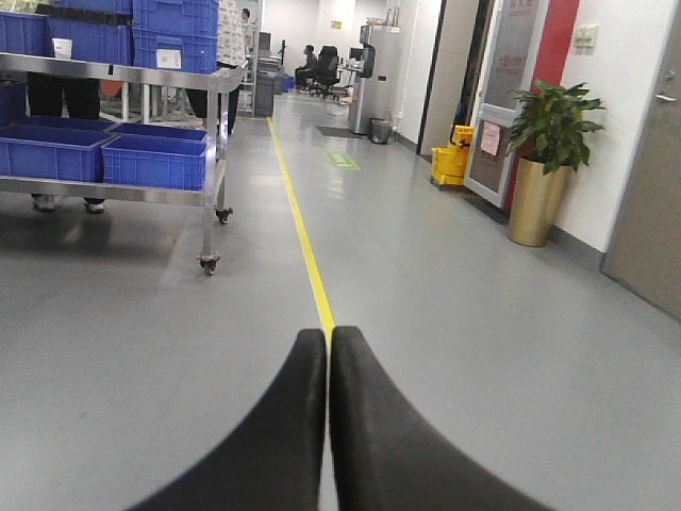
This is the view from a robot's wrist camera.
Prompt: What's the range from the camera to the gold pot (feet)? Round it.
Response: 11

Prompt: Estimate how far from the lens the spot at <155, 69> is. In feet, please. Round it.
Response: 7

